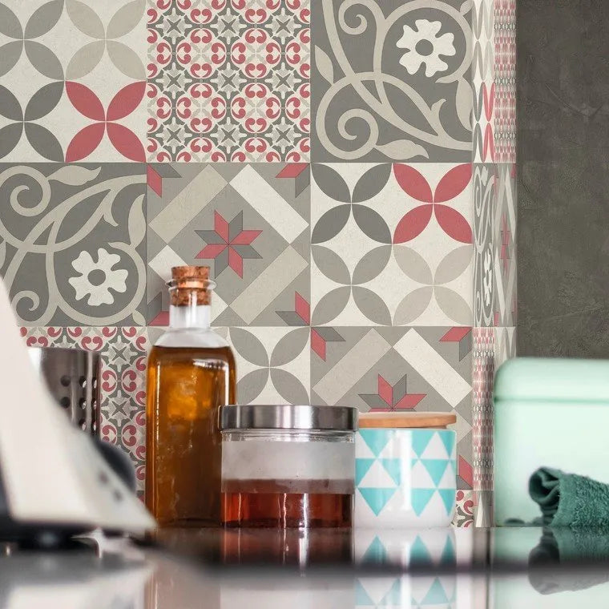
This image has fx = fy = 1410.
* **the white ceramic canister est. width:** 0.10 m
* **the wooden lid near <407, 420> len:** 0.10 m
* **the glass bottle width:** 0.09 m
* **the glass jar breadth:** 0.12 m
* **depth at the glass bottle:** 1.49 m
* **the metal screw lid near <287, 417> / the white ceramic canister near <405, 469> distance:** 0.16 m
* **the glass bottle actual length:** 0.28 m
